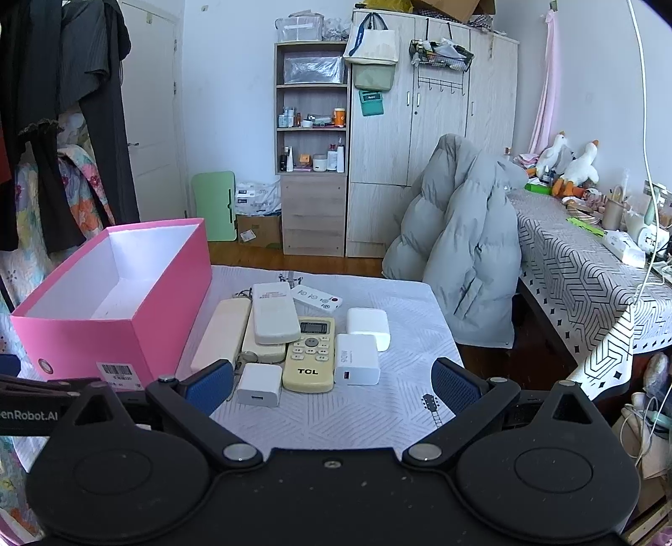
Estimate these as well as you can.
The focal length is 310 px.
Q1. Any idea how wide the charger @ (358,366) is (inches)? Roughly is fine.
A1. 2

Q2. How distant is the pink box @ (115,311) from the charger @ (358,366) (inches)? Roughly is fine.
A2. 16

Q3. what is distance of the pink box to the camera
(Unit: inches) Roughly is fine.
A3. 17

